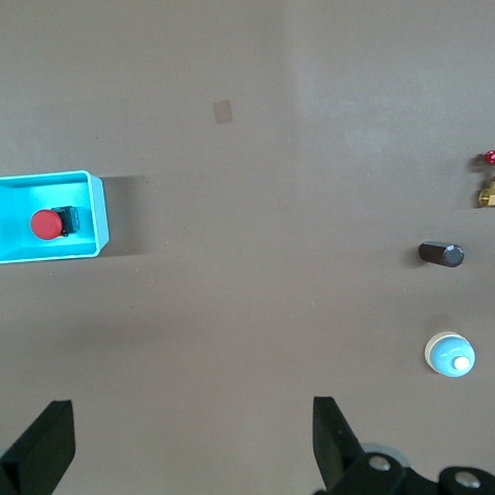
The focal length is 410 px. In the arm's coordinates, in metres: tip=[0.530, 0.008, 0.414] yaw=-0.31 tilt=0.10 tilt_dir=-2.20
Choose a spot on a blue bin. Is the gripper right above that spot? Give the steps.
Blue bin: at (99, 209)
Spot straight below the gripper: (223, 246)
Gap right in the picture: about -0.162 m
Gap up in the picture: about 0.057 m
Picture right, in the arm's axes = (cos(yaw), sin(yaw)) = (cos(-0.31), sin(-0.31)) = (0.952, -0.305)
Picture up, in the arm's axes = (-sin(yaw), cos(yaw)) = (0.305, 0.952)
Move = gap right * picture right + gap up * picture up = -0.162 * (0.952, -0.305) + 0.057 * (0.305, 0.952) = (-0.137, 0.104) m
New position = tip + move = (0.530, 0.008) + (-0.137, 0.104) = (0.393, 0.112) m
Distance to move = sqrt((-0.137)^2 + 0.104^2) = 0.172 m
Lined up (within 0.02 m)? 0.172 >= 0.02, so no
